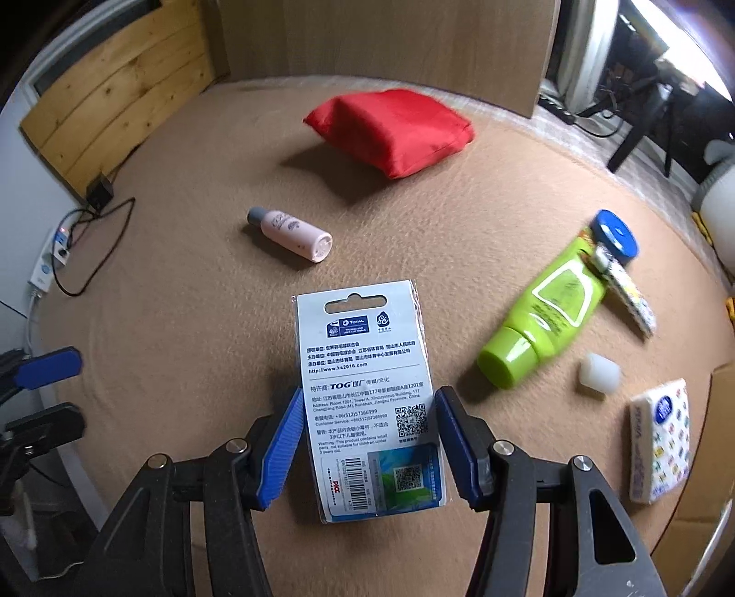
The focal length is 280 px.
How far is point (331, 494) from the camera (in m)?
0.098
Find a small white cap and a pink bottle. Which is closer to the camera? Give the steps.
Small white cap: at (599, 373), depth ≈ 12.6 cm
Pink bottle: at (289, 234), depth ≈ 17.2 cm
Compare the depths: 12.6 < 17.2
Answer: small white cap
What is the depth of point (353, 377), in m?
0.114
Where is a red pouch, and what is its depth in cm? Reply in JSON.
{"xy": [390, 128], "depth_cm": 16.4}
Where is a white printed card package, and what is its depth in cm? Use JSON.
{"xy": [367, 390], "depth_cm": 11.2}
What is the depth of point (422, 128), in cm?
17.2
